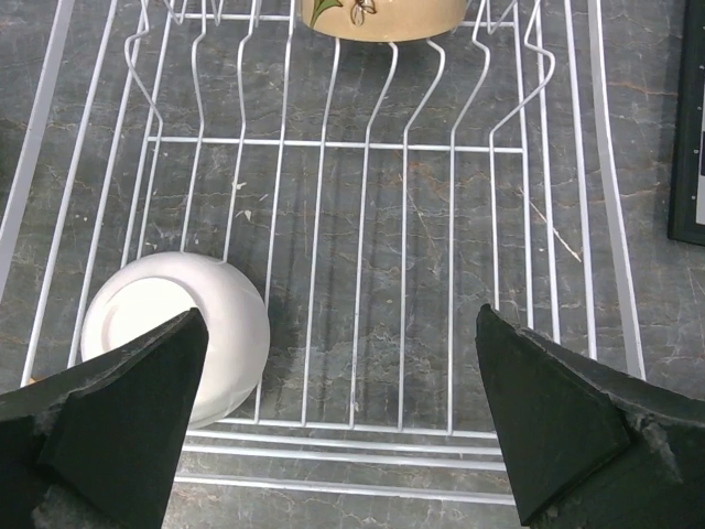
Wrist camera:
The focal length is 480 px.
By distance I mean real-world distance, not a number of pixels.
measured distance the point at (132, 470) to the point at (412, 63): 365 millimeters.
the point at (163, 301) or the point at (412, 63) farther away: The point at (412, 63).
real distance the point at (163, 301) to the point at (598, 399): 226 millimeters.
depth reading for the point at (598, 399): 80 millimeters.
